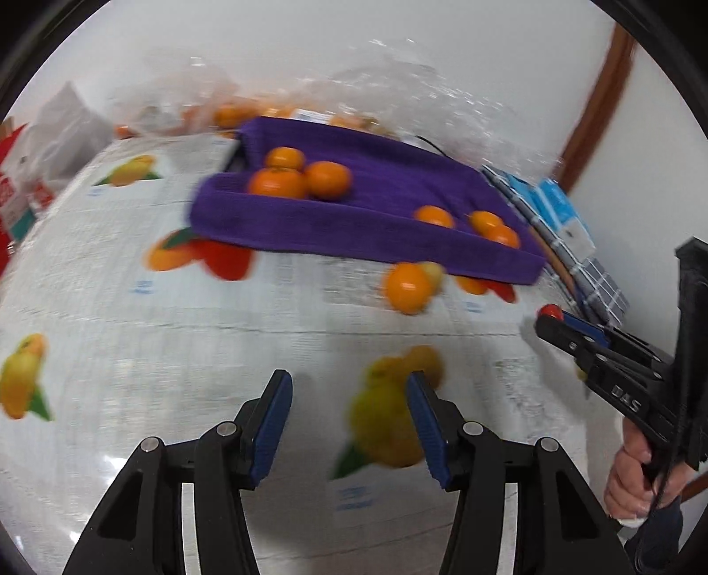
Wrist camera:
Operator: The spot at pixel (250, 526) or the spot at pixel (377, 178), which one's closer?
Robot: the spot at pixel (250, 526)
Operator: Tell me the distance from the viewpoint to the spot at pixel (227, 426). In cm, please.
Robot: approximately 7.4 cm
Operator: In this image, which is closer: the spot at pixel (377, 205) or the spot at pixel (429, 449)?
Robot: the spot at pixel (429, 449)
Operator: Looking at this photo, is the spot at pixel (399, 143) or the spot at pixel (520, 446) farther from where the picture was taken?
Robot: the spot at pixel (399, 143)
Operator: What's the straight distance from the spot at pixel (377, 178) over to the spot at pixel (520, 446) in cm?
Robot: approximately 29.3 cm
